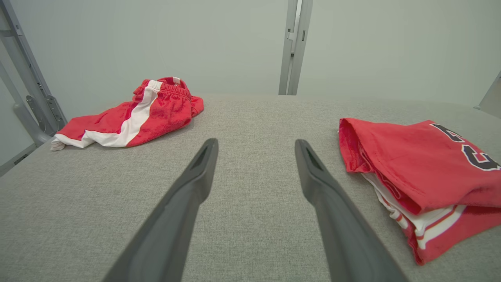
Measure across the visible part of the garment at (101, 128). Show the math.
True size: about 23.6 cm
Endpoints: (51, 149), (190, 93)
Apparent size = sqrt((190 - 51)^2 + (149 - 93)^2) = 150 px
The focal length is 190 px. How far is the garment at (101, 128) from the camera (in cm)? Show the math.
Depth = focal length * true size / apparent size = 190 * 23.6 / 150 = 29.9 cm
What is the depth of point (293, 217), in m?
0.207
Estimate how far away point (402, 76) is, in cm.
78.8
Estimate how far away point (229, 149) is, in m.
0.289
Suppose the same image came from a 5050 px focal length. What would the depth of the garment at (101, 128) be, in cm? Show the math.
Depth = focal length * true size / apparent size = 5050 * 23.6 / 150 = 794.5 cm
